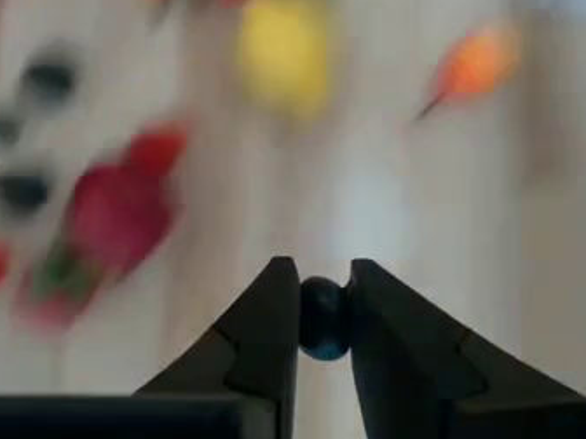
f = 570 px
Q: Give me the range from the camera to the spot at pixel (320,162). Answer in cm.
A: 28.3
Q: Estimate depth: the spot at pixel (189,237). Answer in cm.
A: 27.2
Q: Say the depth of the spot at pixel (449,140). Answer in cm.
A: 29.3
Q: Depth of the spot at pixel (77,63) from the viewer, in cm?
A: 26.7
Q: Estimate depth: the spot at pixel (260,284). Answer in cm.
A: 9.3
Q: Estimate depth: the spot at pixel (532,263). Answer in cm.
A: 29.5
